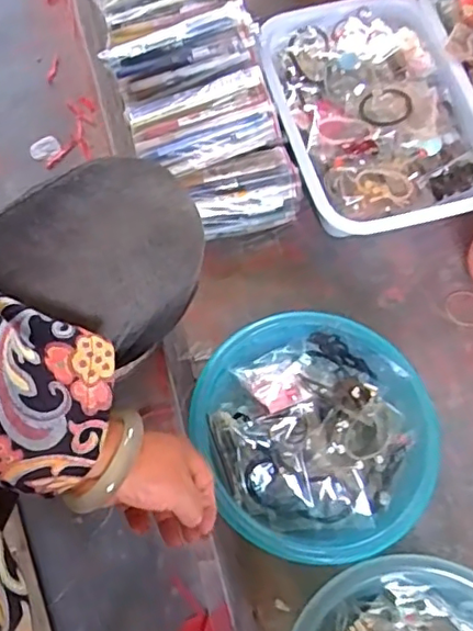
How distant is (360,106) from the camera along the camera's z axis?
71.7cm

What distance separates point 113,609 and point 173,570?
0.287 ft

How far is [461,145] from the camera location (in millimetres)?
725

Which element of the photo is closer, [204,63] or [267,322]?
[267,322]

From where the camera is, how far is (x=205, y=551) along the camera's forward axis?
78.5 cm

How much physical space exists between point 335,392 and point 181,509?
0.226m

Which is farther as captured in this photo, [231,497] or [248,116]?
[248,116]

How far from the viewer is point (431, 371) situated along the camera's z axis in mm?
713

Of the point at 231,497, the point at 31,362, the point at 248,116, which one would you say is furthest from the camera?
the point at 248,116

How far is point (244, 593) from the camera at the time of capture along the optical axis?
0.629 m

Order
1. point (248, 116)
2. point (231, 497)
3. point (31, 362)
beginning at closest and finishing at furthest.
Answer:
point (31, 362), point (231, 497), point (248, 116)

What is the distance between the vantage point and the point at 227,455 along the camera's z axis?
604 mm

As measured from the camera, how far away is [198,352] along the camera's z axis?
2.195ft

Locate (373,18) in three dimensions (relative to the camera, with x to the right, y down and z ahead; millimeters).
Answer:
(153, -342, 759)

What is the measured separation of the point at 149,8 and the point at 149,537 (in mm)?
635

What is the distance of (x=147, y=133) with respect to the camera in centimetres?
66.9

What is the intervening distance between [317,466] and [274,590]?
13.4 cm

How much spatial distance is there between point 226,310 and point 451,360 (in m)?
0.247

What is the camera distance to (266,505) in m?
0.595

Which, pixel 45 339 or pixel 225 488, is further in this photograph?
pixel 225 488

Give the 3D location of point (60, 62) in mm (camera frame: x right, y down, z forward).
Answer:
(-280, -401, 965)

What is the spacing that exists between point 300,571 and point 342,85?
52.0cm

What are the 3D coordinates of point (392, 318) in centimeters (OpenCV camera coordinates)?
(16.7, 0.4, 72.6)
